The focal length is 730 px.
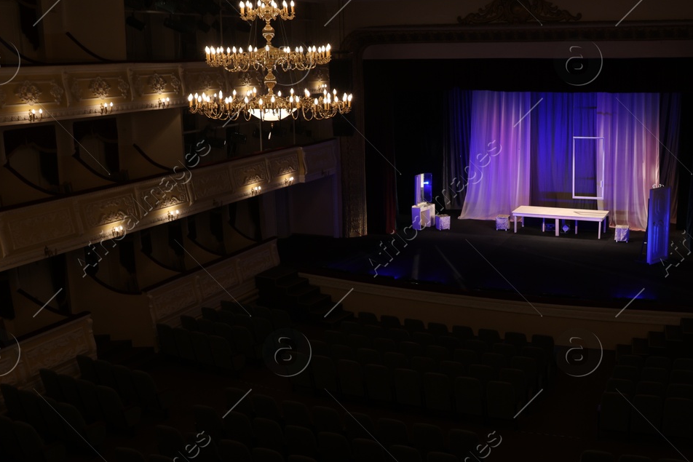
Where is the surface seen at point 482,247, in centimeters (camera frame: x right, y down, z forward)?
(350, 41, 1854)

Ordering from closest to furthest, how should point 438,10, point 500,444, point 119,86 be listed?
point 500,444, point 119,86, point 438,10

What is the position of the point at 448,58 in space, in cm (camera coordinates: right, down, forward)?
(252, -425, 1781)

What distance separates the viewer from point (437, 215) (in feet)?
70.5

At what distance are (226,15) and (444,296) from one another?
7.94 meters

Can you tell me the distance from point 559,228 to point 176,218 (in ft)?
33.6

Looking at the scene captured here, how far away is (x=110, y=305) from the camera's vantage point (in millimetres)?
13909

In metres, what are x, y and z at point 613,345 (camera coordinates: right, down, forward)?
(4.86, 2.10, 13.01)

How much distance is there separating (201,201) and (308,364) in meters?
4.35

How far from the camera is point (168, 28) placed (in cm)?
1555

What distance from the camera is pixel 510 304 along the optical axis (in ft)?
45.1

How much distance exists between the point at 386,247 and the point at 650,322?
297 inches

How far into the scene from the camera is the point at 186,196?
14.2m

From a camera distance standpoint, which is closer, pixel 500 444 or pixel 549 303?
pixel 500 444

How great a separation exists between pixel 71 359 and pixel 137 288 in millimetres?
2332

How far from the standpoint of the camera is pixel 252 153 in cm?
1688

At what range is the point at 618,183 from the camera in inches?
773

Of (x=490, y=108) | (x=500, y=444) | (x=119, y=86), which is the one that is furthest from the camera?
(x=490, y=108)

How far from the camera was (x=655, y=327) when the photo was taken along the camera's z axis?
41.9 ft

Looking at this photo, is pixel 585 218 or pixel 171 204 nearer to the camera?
pixel 171 204

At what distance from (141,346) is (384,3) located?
10014mm

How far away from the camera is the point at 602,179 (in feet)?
65.0

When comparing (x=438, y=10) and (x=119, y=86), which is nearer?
(x=119, y=86)
